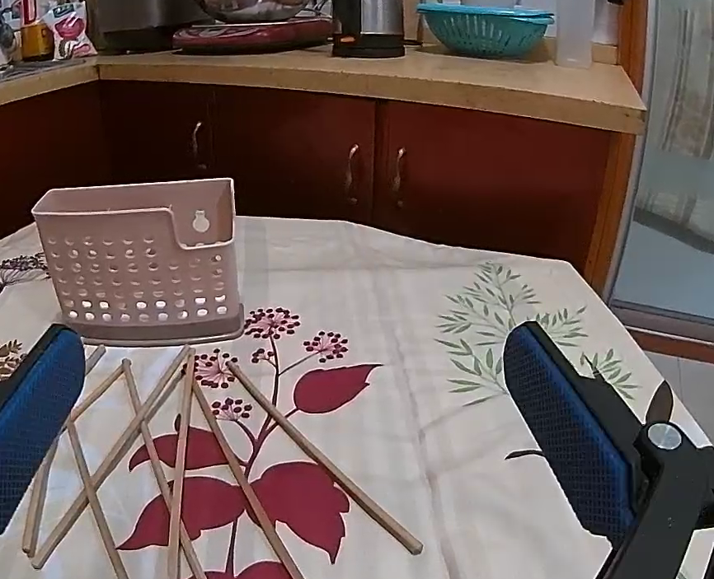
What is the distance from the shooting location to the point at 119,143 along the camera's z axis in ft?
3.54

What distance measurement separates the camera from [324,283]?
1.899ft

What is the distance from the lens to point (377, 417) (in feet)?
1.35

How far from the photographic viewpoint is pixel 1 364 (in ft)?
1.34

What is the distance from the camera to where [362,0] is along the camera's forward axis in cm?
82.9

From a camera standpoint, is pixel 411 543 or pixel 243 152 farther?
pixel 243 152

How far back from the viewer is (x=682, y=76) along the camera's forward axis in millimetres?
1143

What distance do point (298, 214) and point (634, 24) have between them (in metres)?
0.89

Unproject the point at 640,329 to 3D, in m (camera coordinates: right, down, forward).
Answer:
(0.919, 0.172, 1.474)

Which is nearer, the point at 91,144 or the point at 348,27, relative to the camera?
the point at 348,27

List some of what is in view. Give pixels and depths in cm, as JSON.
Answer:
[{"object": "holder", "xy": [143, 262], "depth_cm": 42.0}, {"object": "chopsticks", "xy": [179, 463], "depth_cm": 34.5}]

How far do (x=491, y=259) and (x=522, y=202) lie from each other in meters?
0.16

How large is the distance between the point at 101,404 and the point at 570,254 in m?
0.68

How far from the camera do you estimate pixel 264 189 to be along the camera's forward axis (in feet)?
3.08

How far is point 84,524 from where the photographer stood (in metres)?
0.29

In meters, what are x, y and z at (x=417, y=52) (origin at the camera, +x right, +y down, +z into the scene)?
(0.136, -0.485, 0.969)

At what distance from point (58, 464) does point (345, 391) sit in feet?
0.80

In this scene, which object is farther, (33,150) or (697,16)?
(697,16)
